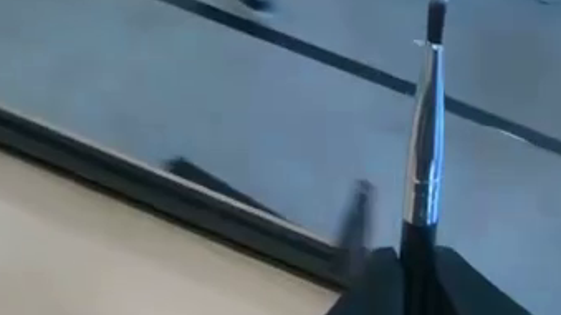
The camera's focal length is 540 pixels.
### Between point (48, 173) and point (273, 262), what's the distance? Use inches.
Just about 6.4 inches.

### depth from camera for the dark handle
Use inches.
That's 3.9 inches.

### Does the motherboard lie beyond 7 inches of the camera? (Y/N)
I'd need a view that shows the motherboard, and this one doesn't.

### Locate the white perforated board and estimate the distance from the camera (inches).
I don't see the white perforated board anywhere in the frame.

